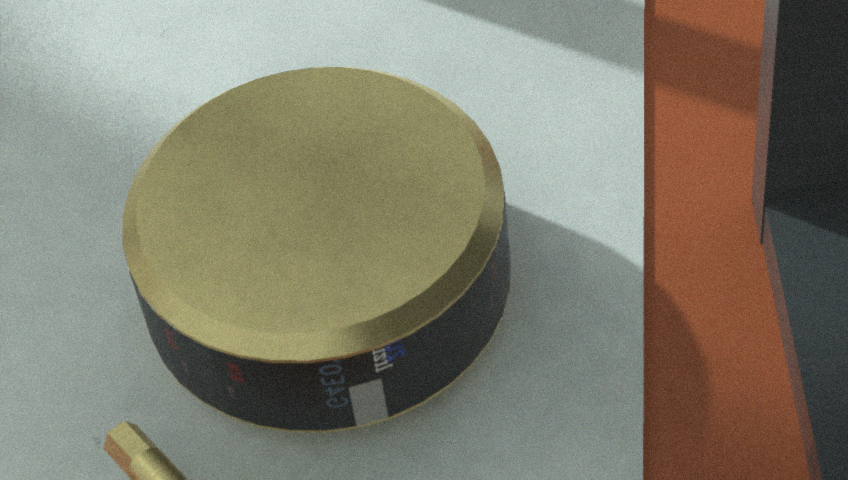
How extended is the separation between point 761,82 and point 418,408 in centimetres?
10.4

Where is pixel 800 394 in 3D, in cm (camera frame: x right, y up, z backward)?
(8.0, -3.3, -40.8)

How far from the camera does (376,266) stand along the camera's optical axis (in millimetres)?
404

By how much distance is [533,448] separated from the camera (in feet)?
1.356

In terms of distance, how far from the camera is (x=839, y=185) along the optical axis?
431 millimetres

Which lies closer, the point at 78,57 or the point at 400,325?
the point at 400,325

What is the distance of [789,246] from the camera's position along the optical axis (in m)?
0.427

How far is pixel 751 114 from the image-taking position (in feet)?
1.549

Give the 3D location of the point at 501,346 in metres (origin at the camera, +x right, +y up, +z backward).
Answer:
(0.018, -0.024, -0.431)

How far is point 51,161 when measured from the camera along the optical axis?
48.0 centimetres

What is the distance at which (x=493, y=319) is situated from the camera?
0.425 meters

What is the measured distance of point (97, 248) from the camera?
0.460 meters

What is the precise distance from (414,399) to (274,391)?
31 millimetres

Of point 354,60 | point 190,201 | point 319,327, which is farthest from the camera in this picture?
point 354,60

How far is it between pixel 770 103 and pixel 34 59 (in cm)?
20.1

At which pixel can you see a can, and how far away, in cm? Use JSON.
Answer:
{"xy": [320, 248], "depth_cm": 40.9}

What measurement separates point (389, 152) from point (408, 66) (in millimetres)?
71

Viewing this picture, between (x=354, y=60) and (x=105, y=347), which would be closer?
(x=105, y=347)
